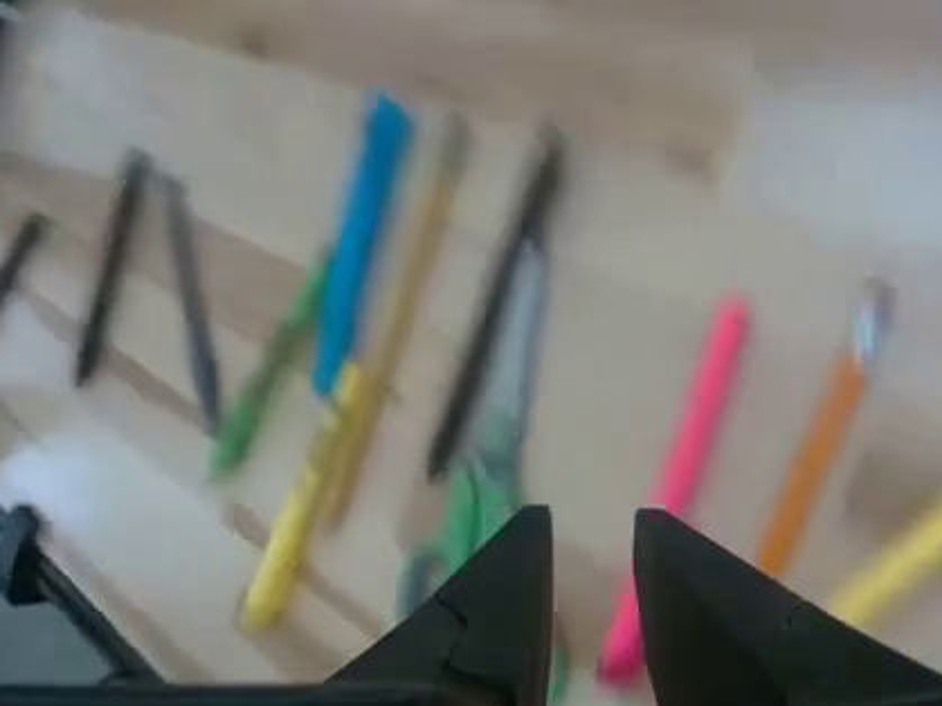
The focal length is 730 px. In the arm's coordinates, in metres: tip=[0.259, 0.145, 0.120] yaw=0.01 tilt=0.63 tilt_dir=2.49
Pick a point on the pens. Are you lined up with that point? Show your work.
Pens: at (689, 486)
Going straight down, the gripper lands at: (779, 470)
Offset right in the image: about -0.029 m
Offset up in the image: about -0.006 m
Image right, in the arm's axes = (cos(yaw), sin(yaw)) = (cos(0.01), sin(0.01)) = (1.000, 0.010)
Image up, in the arm's axes = (-sin(yaw), cos(yaw)) = (-0.010, 1.000)
Move = offset right * image right + offset up * image up = -0.029 * (1.000, 0.010) + (-0.006) * (-0.010, 1.000) = (-0.029, -0.006) m
New position = tip + move = (0.259, 0.145) + (-0.029, -0.006) = (0.230, 0.139) m
Length of the move = sqrt((-0.029)^2 + (-0.006)^2) = 0.030 m
Lined up (within 0.02 m)? 0.030 >= 0.02, so no
